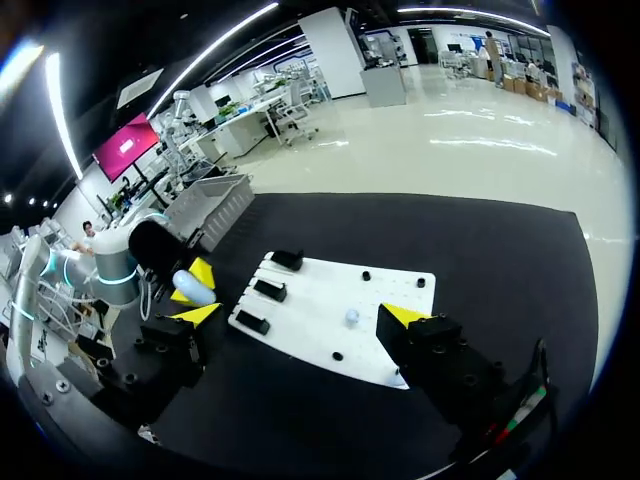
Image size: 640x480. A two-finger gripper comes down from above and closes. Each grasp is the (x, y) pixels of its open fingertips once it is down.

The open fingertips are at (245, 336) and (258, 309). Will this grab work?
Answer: Yes

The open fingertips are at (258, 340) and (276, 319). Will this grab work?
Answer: Yes

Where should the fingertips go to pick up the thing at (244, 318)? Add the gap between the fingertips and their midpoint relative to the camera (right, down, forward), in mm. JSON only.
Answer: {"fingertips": [[250, 336], [262, 313]], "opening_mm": 42, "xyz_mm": [-79, 138, 293]}

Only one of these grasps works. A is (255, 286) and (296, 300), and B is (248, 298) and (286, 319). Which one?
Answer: A

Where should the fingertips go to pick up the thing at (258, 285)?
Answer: [[268, 304], [279, 283]]

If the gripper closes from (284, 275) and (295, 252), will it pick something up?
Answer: Yes

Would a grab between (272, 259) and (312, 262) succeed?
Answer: Yes

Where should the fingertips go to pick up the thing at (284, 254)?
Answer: [[283, 280], [297, 248]]

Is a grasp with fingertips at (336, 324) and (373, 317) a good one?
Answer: Yes

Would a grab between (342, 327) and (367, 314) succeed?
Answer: Yes

